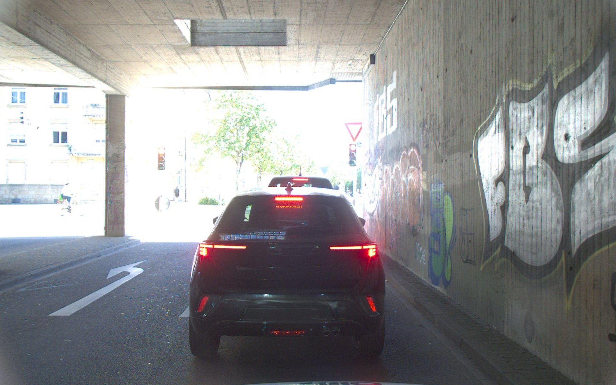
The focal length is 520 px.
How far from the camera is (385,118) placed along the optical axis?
12184 mm

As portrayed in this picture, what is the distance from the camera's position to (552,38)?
444 centimetres

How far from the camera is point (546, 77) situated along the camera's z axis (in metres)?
4.55

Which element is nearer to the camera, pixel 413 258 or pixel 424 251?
pixel 424 251

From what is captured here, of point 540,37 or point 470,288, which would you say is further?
point 470,288

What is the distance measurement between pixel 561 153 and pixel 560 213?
0.47m

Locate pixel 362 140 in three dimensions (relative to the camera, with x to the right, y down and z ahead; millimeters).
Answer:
(1530, -1437, 15927)

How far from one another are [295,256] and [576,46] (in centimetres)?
275

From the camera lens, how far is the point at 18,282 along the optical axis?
809 centimetres

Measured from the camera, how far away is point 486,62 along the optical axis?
5938mm

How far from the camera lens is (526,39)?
494cm

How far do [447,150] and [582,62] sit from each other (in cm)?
343

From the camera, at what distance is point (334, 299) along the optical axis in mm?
4411

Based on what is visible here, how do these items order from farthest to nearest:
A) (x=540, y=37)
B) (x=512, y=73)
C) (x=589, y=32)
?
(x=512, y=73)
(x=540, y=37)
(x=589, y=32)

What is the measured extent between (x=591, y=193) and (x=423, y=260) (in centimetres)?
499

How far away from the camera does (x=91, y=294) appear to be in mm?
7513

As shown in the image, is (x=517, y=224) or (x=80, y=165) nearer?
(x=517, y=224)

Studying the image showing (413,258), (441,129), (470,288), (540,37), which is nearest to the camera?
(540,37)

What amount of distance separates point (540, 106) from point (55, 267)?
8479 millimetres

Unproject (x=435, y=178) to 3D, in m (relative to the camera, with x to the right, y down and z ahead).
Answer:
(1.89, -0.15, 8.02)

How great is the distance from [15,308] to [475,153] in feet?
19.8

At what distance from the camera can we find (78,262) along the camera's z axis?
1050cm

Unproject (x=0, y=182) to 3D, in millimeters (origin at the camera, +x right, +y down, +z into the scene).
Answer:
(-5224, -105, 8651)
